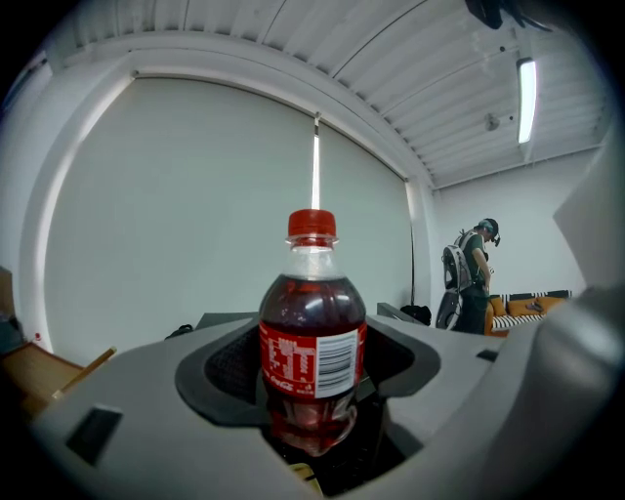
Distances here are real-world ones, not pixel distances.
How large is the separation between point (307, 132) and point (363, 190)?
0.797 m

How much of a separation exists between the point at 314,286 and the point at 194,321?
874mm

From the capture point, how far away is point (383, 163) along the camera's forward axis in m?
1.821

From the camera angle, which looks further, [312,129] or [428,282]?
[428,282]

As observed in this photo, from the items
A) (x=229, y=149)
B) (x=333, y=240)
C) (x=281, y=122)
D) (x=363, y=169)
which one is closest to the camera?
(x=333, y=240)

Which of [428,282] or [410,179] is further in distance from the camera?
[410,179]

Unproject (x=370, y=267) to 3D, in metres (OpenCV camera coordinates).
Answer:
(0.561, 0.181, 1.359)

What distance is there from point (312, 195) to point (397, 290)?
1.516 metres

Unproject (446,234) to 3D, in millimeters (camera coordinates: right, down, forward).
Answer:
(2766, -278, 2413)

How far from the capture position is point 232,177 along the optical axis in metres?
0.767

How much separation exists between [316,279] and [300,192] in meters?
1.040

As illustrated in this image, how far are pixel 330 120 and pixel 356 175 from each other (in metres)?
0.650

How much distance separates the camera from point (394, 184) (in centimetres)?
191.0

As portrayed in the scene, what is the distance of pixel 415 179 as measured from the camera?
2.075 metres

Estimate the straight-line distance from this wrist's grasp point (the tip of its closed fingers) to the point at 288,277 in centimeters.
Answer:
5.7

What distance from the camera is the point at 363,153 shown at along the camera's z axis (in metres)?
1.567

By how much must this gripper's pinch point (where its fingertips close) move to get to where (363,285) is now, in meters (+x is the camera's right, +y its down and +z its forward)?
(0.458, 0.285, 1.164)

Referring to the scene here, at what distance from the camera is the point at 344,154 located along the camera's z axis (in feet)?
4.438

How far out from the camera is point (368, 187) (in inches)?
59.18

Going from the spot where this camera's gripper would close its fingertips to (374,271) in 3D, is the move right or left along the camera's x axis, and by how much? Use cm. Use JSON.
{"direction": "right", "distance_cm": 60.8}

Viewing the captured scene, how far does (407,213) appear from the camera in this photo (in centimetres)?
206.1

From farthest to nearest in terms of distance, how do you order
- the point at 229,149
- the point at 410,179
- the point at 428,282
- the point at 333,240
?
the point at 410,179
the point at 428,282
the point at 229,149
the point at 333,240

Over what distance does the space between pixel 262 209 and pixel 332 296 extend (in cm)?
88.9

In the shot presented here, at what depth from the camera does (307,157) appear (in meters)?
1.087

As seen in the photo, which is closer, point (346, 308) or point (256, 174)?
point (346, 308)

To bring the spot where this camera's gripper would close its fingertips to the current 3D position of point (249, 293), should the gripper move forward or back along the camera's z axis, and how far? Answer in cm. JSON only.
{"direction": "forward", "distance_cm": 65.8}

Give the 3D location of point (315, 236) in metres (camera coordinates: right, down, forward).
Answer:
(0.002, -0.006, 0.079)
